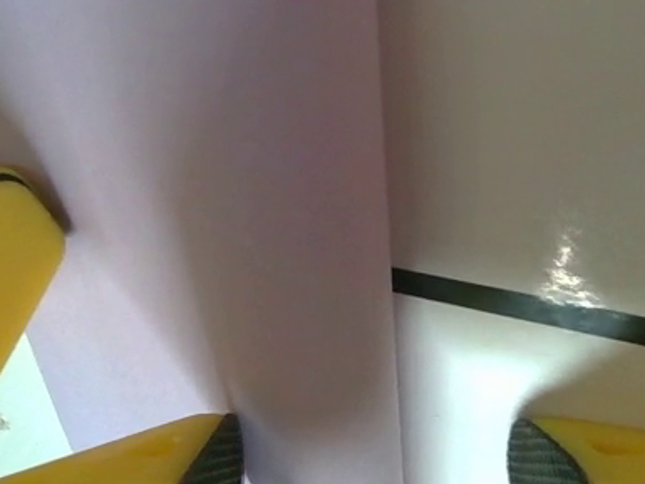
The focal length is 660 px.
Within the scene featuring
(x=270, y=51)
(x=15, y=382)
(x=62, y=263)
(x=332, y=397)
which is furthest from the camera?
(x=15, y=382)

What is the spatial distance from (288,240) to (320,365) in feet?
0.067

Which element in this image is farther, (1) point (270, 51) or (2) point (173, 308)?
(2) point (173, 308)

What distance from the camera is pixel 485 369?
0.084 m

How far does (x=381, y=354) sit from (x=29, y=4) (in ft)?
0.218

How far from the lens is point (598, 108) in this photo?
0.060 metres

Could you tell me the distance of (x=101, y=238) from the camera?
0.111m

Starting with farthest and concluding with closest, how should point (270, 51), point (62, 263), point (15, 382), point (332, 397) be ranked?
point (15, 382) → point (62, 263) → point (332, 397) → point (270, 51)

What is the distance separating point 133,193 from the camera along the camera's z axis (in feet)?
0.330

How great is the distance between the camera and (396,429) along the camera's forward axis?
0.098 meters

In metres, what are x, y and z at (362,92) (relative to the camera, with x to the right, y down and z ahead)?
(0.004, -0.016, 0.070)

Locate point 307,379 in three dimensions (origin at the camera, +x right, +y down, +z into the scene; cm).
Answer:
(-0.2, 2.0, 9.9)

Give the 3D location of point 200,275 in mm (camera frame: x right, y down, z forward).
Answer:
(-18, 5, 100)

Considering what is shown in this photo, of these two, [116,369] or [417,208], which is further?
[116,369]

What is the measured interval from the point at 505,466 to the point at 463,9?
0.061 meters

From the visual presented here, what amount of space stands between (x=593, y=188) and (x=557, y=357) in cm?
2.3

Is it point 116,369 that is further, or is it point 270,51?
point 116,369

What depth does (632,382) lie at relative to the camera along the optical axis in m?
0.075

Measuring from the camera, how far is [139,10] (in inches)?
3.14

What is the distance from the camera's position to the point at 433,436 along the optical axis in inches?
3.70

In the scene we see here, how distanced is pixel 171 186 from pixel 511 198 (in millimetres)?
48

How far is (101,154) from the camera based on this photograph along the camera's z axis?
10.0 centimetres

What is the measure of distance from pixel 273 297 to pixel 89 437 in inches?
3.16
